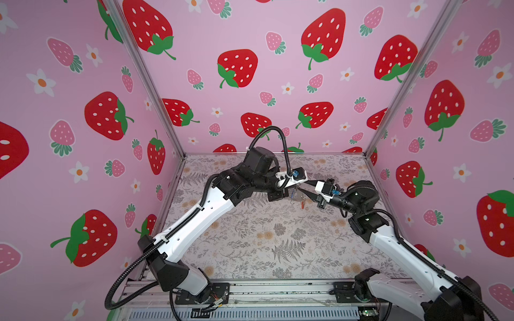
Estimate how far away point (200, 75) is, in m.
0.908
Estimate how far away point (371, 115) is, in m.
1.078
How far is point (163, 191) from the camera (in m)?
1.069
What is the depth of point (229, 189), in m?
0.465
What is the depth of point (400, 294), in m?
0.535
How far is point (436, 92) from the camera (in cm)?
77.8
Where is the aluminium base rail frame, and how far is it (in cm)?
(287, 300), 74.4 cm
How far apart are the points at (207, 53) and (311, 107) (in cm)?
55.4
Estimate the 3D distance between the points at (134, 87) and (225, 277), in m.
0.879
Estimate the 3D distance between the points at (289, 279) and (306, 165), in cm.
63.7
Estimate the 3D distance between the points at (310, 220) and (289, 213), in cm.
10.4
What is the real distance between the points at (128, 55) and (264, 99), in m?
0.602
